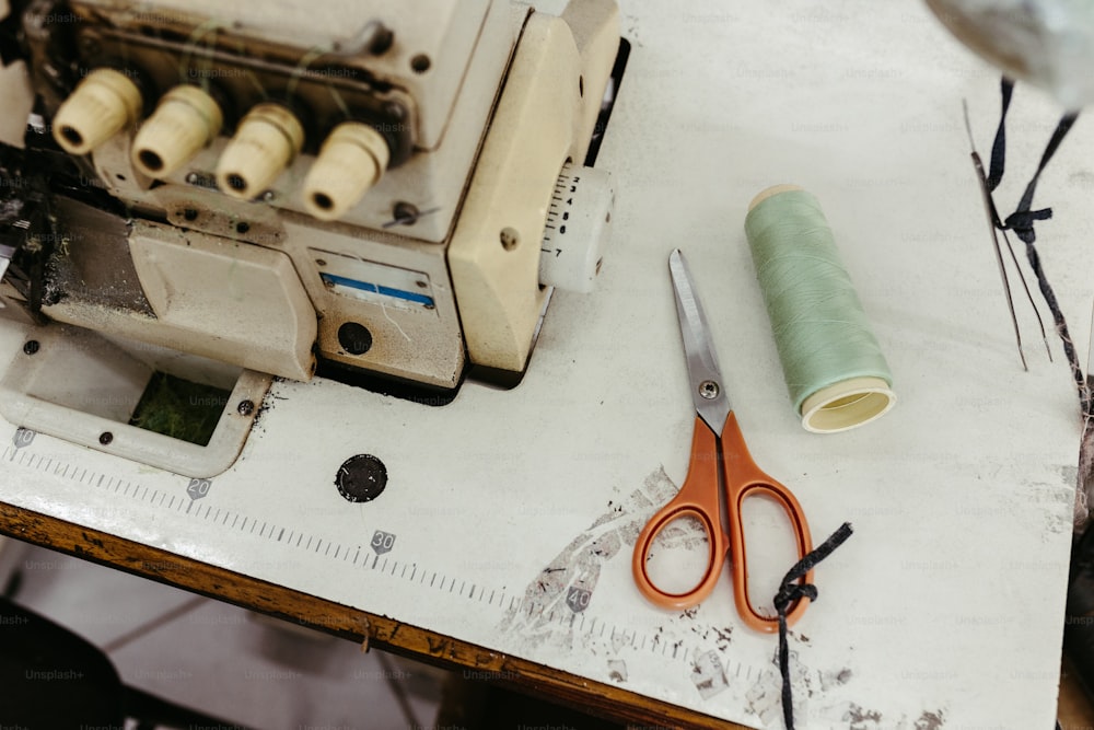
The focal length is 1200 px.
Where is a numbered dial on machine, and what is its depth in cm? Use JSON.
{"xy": [575, 229], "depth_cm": 59.9}
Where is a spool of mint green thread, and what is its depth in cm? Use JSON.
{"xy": [815, 314], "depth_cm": 61.2}
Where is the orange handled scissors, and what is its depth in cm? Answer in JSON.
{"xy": [714, 478], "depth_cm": 61.3}
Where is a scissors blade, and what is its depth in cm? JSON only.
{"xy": [699, 349], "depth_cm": 64.7}
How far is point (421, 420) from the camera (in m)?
0.644
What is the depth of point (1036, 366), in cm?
64.8
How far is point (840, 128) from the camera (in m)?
0.718
